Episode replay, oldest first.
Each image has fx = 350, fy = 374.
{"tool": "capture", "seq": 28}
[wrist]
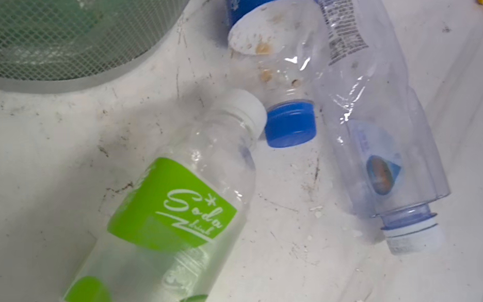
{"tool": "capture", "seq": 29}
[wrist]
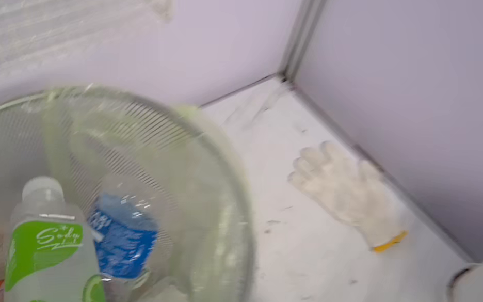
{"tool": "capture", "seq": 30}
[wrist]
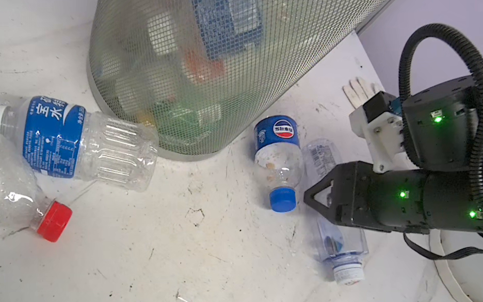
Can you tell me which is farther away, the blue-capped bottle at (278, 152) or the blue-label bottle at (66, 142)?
The blue-capped bottle.
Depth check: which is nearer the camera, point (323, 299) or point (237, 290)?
Point (237, 290).
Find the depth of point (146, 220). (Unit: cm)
Approx. 35.2 centimetres.
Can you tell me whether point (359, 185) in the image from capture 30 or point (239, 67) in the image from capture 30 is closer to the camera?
Point (239, 67) in the image from capture 30.
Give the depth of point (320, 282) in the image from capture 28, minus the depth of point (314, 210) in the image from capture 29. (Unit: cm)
-38.8 centimetres.
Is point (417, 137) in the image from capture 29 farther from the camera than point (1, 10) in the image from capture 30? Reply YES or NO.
YES.
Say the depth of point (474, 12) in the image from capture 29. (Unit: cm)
Approx. 59.5 centimetres.
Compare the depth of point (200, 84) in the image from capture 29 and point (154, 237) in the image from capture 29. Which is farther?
Point (200, 84) in the image from capture 29.
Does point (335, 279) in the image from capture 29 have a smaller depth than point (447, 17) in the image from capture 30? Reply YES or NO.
YES.
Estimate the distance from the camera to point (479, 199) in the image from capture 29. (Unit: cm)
Approx. 66.7 centimetres.
